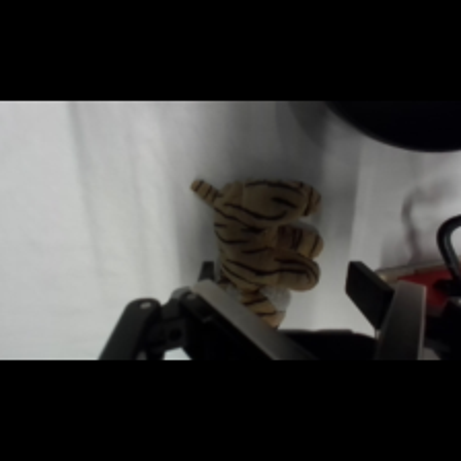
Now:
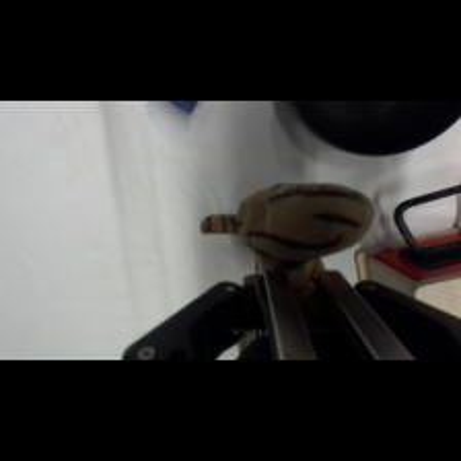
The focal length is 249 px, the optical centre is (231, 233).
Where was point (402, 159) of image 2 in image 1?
[448, 157]
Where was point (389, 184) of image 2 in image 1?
[428, 189]
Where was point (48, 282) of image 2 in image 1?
out of view
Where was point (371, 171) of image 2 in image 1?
[406, 172]
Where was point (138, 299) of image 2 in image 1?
[98, 317]
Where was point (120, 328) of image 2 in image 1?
[75, 350]
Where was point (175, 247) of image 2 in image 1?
[145, 257]
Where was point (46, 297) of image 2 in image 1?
out of view
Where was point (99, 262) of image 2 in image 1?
[46, 270]
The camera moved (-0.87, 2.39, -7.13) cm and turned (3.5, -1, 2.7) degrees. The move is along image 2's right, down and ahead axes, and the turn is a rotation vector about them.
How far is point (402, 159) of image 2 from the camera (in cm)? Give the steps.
Match in image 1: (448, 157)
Lens distortion: small
Without the rotation = (448, 157) rotated by (-3.5, 1, -2.7) degrees = (448, 162)
Disparity in x = 448 - 402 = 46 px
Pixels from centre = 448 - 231 = 217 px
Depth = (focal length * move right - pixels from centre * move ahead) / disparity = (249 * (-0.87) - 217 * (-7.13)) / 46 = (-216.63 - (-1547.21)) / 46 = 1330.58 / 46 = 28.9 cm
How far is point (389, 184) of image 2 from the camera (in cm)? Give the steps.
Match in image 1: (428, 189)
Lens distortion: small
Without the rotation = (428, 189) rotated by (-3.5, 1, -2.7) degrees = (431, 195)
Disparity in x = 431 - 389 = 42 px
Pixels from centre = 431 - 231 = 200 px
Depth = (focal length * move right - pixels from centre * move ahead) / disparity = (249 * (-0.87) - 200 * (-7.13)) / 42 = (-216.63 - (-1426)) / 42 = 1209.37 / 42 = 28.8 cm
